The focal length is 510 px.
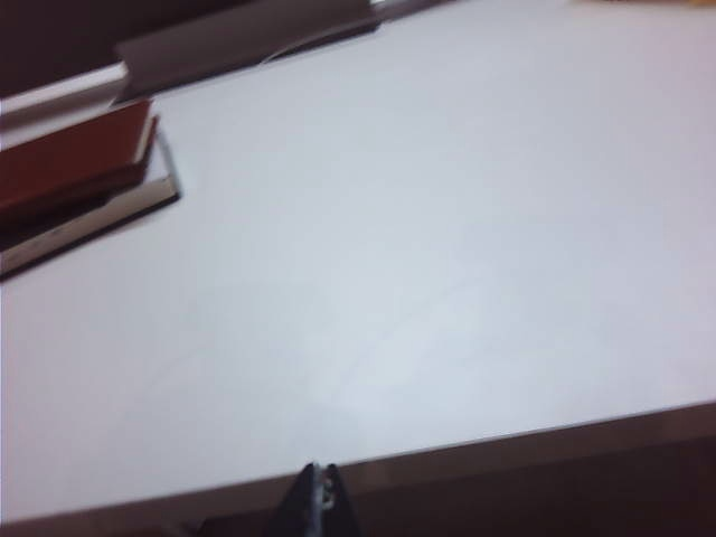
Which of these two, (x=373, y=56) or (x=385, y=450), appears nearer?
(x=385, y=450)

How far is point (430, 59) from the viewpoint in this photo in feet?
1.702

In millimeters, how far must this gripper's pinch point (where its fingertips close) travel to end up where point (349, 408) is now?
138

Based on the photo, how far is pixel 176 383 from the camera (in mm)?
271

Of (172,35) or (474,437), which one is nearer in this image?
(474,437)

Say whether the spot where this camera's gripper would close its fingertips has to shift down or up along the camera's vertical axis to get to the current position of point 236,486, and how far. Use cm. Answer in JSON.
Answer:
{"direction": "down", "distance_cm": 5.7}

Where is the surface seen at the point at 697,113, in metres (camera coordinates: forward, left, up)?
(0.333, -0.217, 0.100)

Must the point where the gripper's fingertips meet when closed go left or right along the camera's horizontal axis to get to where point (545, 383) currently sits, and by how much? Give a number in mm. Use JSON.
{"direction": "right", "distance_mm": 85}

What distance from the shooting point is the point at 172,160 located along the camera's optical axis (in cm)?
49.4

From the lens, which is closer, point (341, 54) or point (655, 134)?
point (655, 134)

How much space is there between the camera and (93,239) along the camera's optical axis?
415 millimetres

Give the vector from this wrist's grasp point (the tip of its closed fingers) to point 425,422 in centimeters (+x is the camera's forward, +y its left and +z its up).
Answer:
(12.0, -3.5, -2.9)

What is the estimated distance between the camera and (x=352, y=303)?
28.2 cm

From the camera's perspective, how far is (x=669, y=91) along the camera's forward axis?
36.1cm

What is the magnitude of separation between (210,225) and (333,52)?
0.333 metres

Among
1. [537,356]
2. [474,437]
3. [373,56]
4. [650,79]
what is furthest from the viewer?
[373,56]

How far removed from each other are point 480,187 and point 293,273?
0.134m

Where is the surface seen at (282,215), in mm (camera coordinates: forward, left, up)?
(370, 60, 38)

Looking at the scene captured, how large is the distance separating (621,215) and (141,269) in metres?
0.313

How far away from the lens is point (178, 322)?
309 mm

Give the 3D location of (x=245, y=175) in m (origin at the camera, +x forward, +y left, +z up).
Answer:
(0.432, 0.101, 0.078)

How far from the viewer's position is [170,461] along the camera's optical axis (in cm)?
23.5

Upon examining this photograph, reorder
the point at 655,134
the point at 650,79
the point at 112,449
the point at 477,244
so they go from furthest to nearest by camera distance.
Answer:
the point at 650,79, the point at 655,134, the point at 477,244, the point at 112,449

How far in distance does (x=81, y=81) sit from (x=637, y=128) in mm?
831

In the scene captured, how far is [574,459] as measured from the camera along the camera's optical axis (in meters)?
0.205

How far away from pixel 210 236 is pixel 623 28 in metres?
0.403

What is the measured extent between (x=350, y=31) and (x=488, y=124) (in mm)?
341
